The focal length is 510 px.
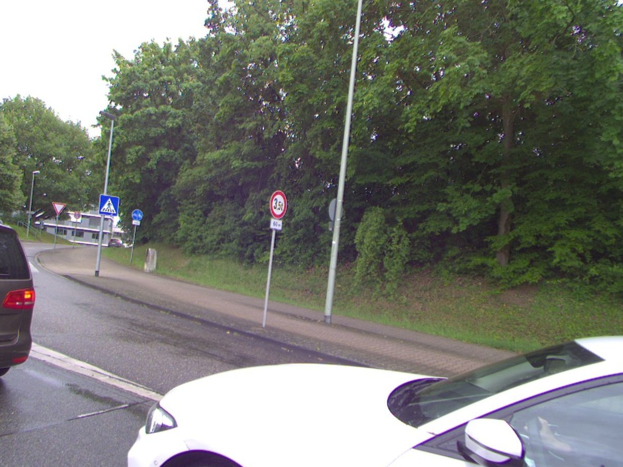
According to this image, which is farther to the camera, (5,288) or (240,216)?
(240,216)

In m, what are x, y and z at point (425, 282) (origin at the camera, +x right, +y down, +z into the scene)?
(3.85, 1.62, 17.98)

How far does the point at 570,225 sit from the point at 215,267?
14721 millimetres

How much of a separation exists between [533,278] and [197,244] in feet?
54.6

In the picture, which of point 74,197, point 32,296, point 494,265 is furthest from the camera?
point 74,197

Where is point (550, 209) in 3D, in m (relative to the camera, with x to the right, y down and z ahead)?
(7.06, -0.66, 16.32)

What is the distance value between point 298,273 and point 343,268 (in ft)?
6.31

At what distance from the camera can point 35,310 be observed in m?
4.71

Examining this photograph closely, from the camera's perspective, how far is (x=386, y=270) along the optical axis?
1930 centimetres

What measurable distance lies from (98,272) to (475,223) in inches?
603

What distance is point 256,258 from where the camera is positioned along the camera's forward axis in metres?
22.4

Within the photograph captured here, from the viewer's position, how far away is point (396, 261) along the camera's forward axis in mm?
17477

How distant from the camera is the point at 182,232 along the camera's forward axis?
91.5ft

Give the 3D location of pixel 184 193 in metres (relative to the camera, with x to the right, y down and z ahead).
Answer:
(-7.41, -2.25, 29.01)

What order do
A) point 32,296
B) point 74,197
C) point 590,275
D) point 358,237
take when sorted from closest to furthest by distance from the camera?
point 32,296
point 590,275
point 358,237
point 74,197

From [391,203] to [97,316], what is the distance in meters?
12.4

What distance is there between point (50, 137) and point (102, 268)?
53207 millimetres

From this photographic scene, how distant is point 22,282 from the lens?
4.46m

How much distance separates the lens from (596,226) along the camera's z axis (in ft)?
49.6

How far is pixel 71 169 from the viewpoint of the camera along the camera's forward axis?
7410 cm

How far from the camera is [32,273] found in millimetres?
4727

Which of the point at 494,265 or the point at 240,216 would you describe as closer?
the point at 494,265

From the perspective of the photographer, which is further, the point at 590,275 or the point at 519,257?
the point at 519,257
